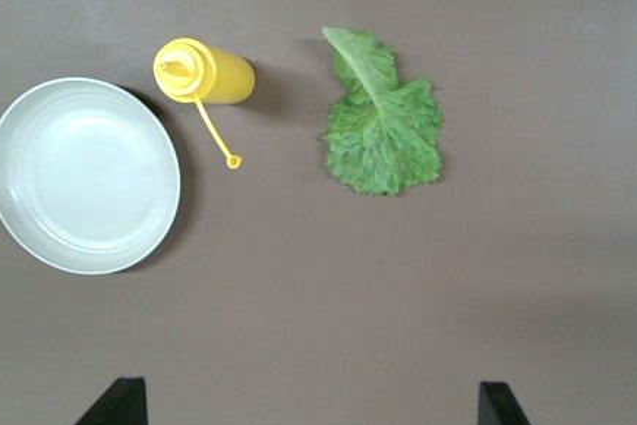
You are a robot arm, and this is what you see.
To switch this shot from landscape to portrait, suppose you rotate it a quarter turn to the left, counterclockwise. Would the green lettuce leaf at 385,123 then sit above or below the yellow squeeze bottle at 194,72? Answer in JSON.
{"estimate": "above"}
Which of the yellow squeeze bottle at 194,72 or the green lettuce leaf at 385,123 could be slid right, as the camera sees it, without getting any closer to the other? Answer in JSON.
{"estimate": "the green lettuce leaf"}
